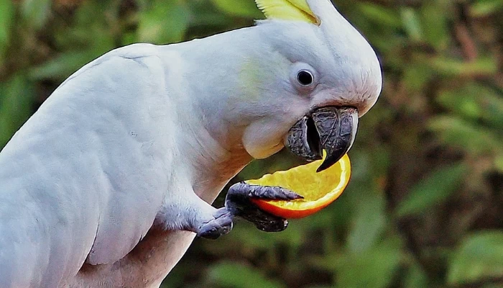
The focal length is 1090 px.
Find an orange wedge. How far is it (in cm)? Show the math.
Pixel: (305, 188)
Opposite edges: (254, 202), (350, 174)
Size in the image = sqrt((350 - 254)**2 + (202 - 174)**2) = 100 px
Physical size ~ 5.8 cm
Depth = focal length * physical size / size in the image = 1090 * 5.8 / 100 = 63.2 cm
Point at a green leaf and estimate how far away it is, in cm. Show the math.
Pixel: (432, 190)
Opposite edges: (397, 214), (465, 166)
Size in the image = sqrt((465 - 397)**2 + (214 - 166)**2) = 83 px
Physical size ~ 7.9 cm
Depth = focal length * physical size / size in the image = 1090 * 7.9 / 83 = 103.7 cm
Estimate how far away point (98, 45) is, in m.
0.97
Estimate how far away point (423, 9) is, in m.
1.03
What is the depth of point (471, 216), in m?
1.14
